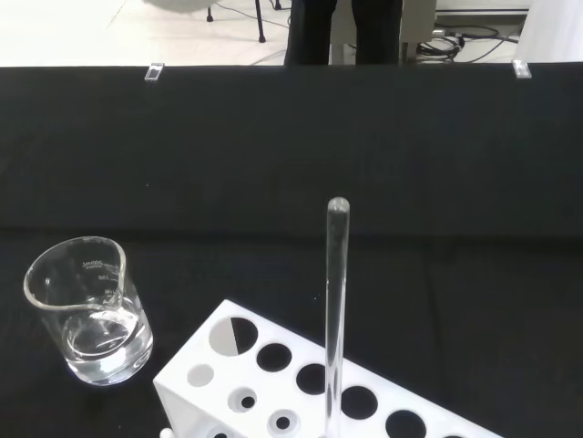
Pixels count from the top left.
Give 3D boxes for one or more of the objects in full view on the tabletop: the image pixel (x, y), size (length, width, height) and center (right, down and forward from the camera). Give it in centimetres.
clear glass beaker: [82, 289], [6.8, 6.5, 9.7], [-14.6, 7.2, 41.7] cm

